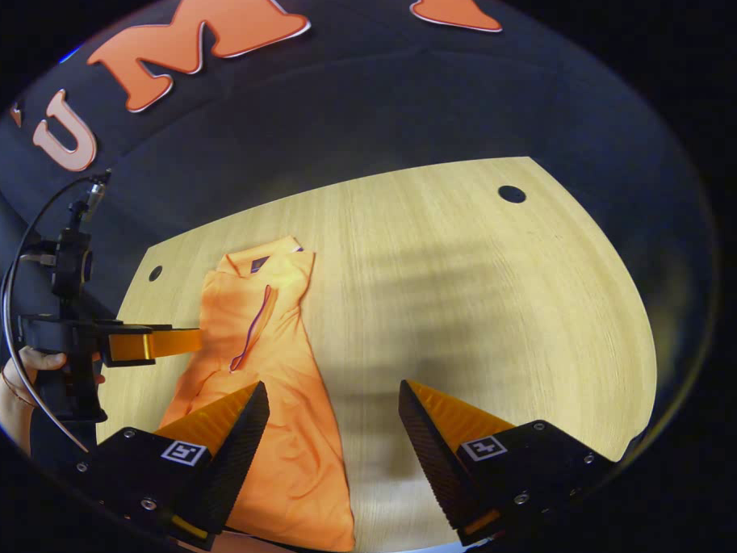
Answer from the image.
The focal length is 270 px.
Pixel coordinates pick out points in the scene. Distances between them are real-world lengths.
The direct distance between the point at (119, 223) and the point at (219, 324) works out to 57.2 centimetres.
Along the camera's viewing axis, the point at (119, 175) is 33.9 centimetres out.
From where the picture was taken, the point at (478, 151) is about 46.8 centimetres away.
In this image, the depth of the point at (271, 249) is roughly 44.1 centimetres.
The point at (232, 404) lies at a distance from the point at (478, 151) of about 61.1 centimetres.
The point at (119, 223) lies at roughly 48.1 centimetres from the camera.
